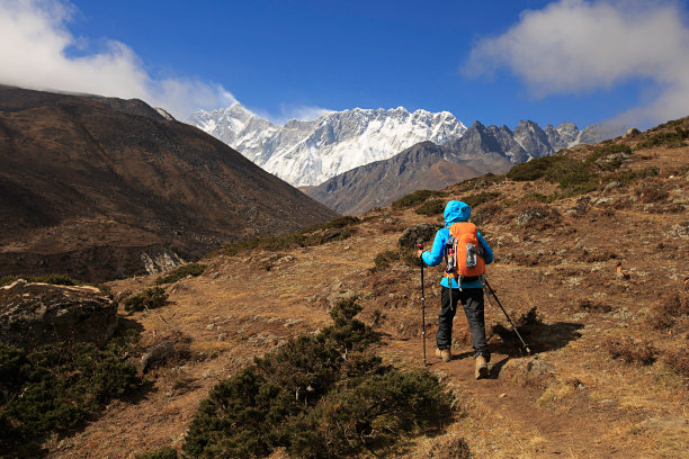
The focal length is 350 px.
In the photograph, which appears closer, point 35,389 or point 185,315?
point 35,389

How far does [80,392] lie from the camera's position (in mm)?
7734

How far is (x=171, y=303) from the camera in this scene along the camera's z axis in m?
16.5

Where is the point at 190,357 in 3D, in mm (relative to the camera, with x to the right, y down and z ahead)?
(-4179, 3475, 9484)

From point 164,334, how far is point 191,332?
81cm

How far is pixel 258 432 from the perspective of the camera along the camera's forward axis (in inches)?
216

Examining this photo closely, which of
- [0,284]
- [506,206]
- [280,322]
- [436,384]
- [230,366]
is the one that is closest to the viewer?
[436,384]

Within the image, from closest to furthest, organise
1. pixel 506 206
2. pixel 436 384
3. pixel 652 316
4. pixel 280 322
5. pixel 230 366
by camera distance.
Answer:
pixel 436 384 → pixel 652 316 → pixel 230 366 → pixel 280 322 → pixel 506 206

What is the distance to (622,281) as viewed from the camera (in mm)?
9266

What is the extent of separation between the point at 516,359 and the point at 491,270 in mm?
6807

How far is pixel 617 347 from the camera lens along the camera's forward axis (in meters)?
5.96

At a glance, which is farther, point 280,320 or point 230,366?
point 280,320

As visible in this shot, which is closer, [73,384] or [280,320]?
[73,384]

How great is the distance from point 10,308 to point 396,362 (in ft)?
34.3

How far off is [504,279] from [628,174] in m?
14.0

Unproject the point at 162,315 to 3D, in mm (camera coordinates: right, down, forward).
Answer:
(-7502, 3554, 14391)

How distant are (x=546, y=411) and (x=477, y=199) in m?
21.6

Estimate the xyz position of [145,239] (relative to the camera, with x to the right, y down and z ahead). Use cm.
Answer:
(-3349, 161, 5878)

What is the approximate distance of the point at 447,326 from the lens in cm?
696

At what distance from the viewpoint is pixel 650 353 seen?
213 inches

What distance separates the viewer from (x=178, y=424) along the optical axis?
6.81m

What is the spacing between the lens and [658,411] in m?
4.30

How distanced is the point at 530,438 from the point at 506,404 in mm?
881
